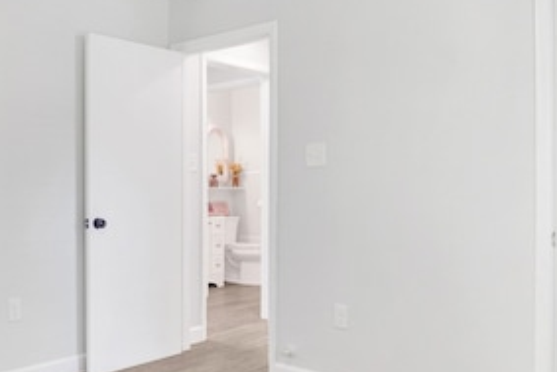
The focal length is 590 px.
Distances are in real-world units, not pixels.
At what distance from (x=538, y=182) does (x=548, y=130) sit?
0.22 meters

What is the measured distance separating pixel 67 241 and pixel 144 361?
0.98 metres

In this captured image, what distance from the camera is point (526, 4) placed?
9.50 feet

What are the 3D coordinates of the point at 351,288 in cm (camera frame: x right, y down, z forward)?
(37, 56, 337)

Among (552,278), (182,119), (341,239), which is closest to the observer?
(552,278)

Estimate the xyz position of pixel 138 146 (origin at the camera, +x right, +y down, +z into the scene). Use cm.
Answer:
(-94, -26, 386)

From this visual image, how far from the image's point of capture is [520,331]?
2.90 m

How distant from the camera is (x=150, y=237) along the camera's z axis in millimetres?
3930

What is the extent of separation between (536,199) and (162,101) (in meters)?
2.33

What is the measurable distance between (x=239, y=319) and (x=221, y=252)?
199 centimetres

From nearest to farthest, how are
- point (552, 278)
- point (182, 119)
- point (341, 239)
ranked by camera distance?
point (552, 278)
point (341, 239)
point (182, 119)

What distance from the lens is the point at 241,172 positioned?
7965 millimetres

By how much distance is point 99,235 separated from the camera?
3570 millimetres

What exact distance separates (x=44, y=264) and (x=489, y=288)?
2403 mm

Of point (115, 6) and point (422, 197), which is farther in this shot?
point (115, 6)

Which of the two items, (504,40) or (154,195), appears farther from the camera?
(154,195)

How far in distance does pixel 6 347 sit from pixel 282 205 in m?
1.82

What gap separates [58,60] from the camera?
3.51m

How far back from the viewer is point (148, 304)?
3.90 meters

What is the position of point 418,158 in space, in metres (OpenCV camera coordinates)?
(0.67, -0.13, 3.19)

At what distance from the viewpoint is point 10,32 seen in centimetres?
325

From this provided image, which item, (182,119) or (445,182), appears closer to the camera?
(445,182)

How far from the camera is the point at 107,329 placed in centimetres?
361
